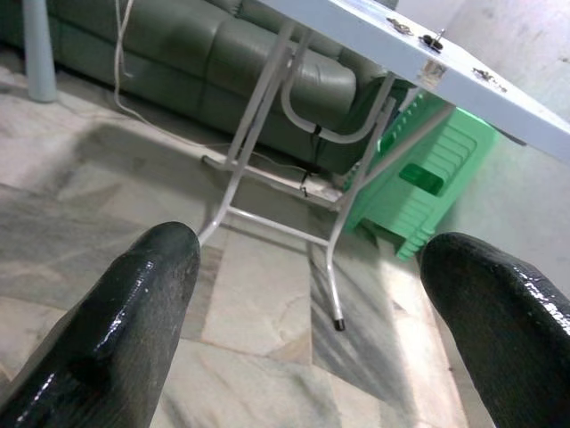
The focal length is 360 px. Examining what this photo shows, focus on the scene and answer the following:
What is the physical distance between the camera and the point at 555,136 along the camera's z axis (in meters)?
0.518

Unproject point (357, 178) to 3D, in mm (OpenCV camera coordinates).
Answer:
(191, -93, 1016)

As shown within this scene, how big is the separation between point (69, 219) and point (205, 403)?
56.2cm

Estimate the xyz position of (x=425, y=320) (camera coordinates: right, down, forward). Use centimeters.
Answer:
(45.1, 36.1, 119.6)

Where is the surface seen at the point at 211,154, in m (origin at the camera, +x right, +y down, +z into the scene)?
(-0.296, -0.217, 1.367)

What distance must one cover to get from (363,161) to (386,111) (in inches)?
5.76

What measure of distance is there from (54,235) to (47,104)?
1.908 feet

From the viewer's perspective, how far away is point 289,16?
444mm

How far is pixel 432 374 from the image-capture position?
103.9 centimetres

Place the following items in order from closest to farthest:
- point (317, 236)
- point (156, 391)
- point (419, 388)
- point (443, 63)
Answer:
point (156, 391)
point (443, 63)
point (419, 388)
point (317, 236)

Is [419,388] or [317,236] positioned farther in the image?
[317,236]

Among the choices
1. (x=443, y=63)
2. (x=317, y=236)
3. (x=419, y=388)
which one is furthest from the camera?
(x=317, y=236)

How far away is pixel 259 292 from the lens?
39.10 inches

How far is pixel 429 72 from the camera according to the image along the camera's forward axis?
0.474m

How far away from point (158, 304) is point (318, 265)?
1.120 metres

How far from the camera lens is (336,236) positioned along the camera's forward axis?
1043mm

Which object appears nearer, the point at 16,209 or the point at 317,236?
the point at 16,209

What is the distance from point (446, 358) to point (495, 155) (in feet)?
2.338

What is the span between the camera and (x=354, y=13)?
0.437 metres

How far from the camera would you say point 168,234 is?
3.40 inches

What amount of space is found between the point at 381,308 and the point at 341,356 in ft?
0.858

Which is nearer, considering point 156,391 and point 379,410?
point 156,391

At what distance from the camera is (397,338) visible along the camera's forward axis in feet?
3.561
